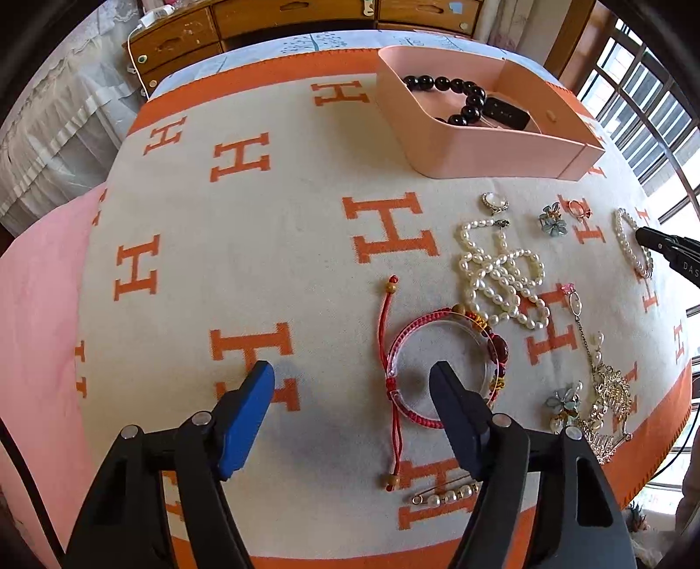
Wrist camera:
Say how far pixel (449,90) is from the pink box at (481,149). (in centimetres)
13 centimeters.
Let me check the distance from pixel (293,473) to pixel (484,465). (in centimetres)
10 centimeters.
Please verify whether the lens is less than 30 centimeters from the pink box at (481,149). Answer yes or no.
Yes.
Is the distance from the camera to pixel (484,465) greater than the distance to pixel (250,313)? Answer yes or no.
No.
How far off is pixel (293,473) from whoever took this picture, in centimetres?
11 centimeters.
